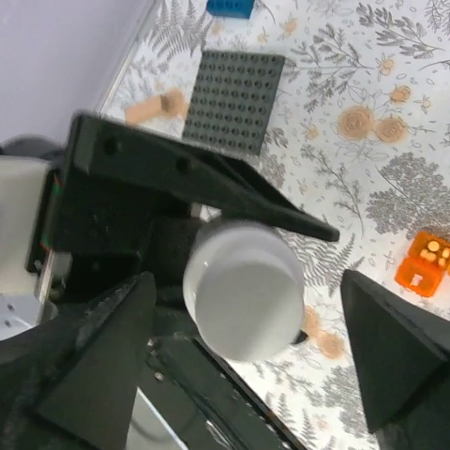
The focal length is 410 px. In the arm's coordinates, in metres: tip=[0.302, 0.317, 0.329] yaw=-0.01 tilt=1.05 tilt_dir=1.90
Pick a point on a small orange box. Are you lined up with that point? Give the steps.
Small orange box: pixel (418, 276)
Spot straight below the gripper: (247, 279)
Error right in the image ~ 0.017 m
Error up in the image ~ -0.008 m
Image right, in the arm's axes = (cos(yaw), sin(yaw)) = (cos(-0.01), sin(-0.01)) = (1.000, -0.010)
Image up, in the arm's axes = (-sin(yaw), cos(yaw)) = (0.010, 1.000)
Move = error right * image right + error up * image up = 0.017 * (1.000, -0.010) + (-0.008) * (0.010, 1.000) = (0.017, -0.008) m
New position = tip + move = (0.302, 0.317) + (0.017, -0.008) = (0.319, 0.309) m
Distance to move = sqrt(0.017**2 + (-0.008)**2) = 0.019 m
Lined up (within 0.02 m)? 0.019 < 0.02, so yes
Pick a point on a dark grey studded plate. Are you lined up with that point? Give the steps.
Dark grey studded plate: pixel (232, 97)
Spot straight below the gripper: (247, 279)
Error right in the image ~ -0.203 m
Error up in the image ~ 0.224 m
Image right, in the arm's axes = (cos(yaw), sin(yaw)) = (cos(-0.01), sin(-0.01)) = (1.000, -0.010)
Image up, in the arm's axes = (-sin(yaw), cos(yaw)) = (0.010, 1.000)
Move = error right * image right + error up * image up = -0.203 * (1.000, -0.010) + 0.224 * (0.010, 1.000) = (-0.201, 0.226) m
New position = tip + move = (0.302, 0.317) + (-0.201, 0.226) = (0.101, 0.543) m
Distance to move = sqrt((-0.201)**2 + 0.226**2) = 0.302 m
Lined up (within 0.02 m)? 0.302 >= 0.02, so no
